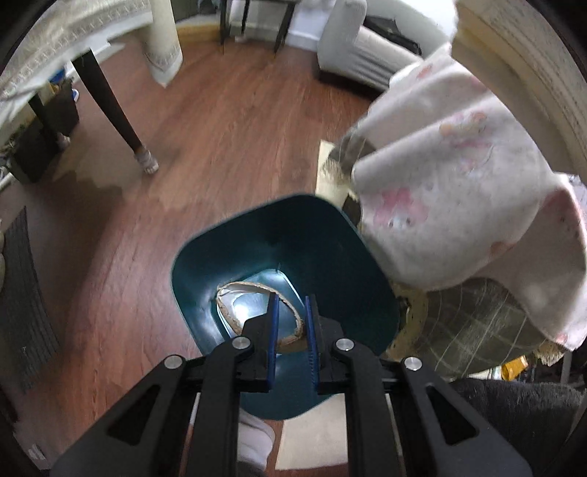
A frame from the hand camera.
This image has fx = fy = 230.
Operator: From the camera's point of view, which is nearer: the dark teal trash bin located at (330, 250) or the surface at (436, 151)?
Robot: The surface at (436, 151)
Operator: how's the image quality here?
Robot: fairly clear, slightly soft
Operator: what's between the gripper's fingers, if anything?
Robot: a thin tan loop or band
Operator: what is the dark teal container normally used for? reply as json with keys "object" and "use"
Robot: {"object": "dark teal bin", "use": "holding trash"}
